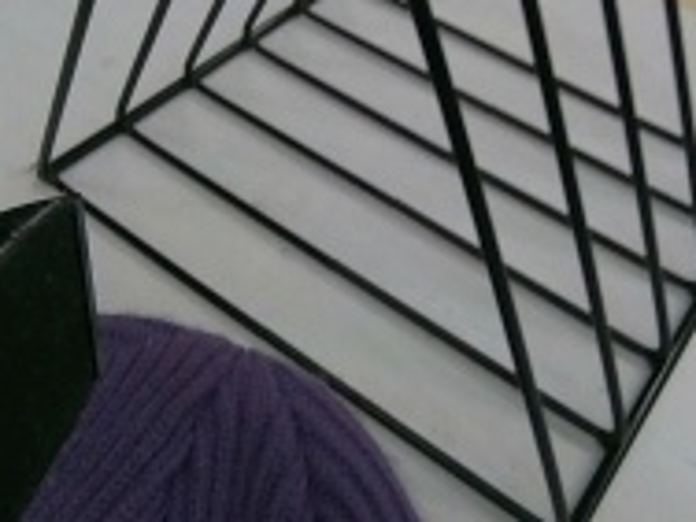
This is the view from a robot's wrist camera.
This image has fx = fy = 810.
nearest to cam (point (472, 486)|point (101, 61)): Point (472, 486).
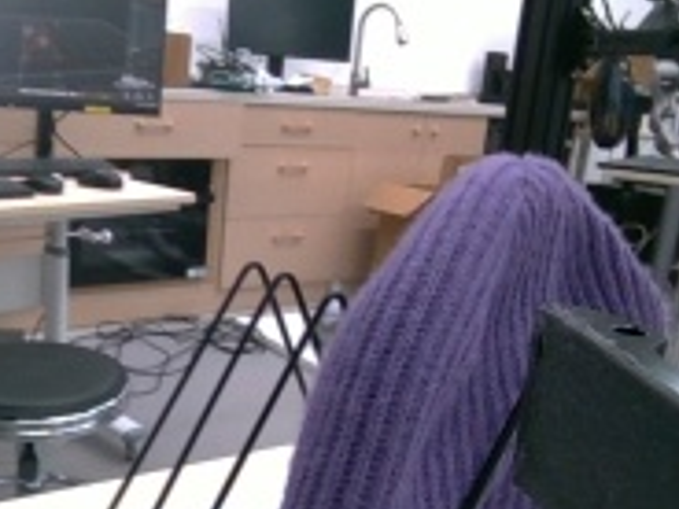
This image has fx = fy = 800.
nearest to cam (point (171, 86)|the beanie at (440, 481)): The beanie at (440, 481).
